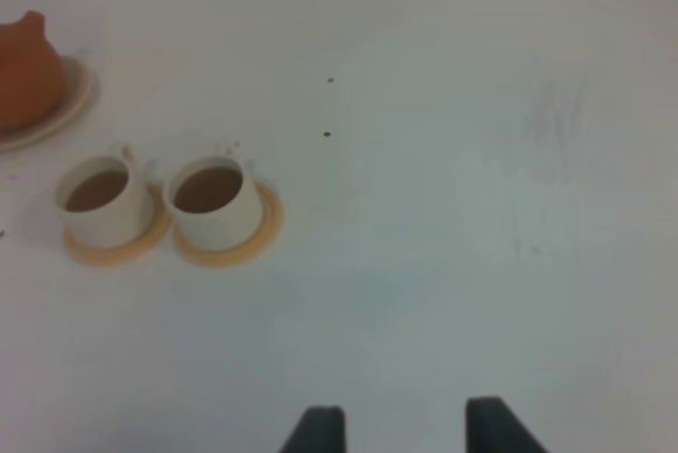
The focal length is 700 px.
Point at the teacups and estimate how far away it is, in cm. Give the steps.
Pixel: (105, 200)
Edge pixels: (63, 225), (143, 181)
Size in the image = √((143 - 63)² + (225 - 181)²) = 91 px
Actual size ≈ 5.5 cm
Depth = focal length × actual size / size in the image = 700 × 5.5 / 91 = 42.3 cm
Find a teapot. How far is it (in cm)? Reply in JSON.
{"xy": [23, 71], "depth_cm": 52.5}
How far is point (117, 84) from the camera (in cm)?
57.4
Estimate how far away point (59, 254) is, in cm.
47.0
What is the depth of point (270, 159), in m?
0.496
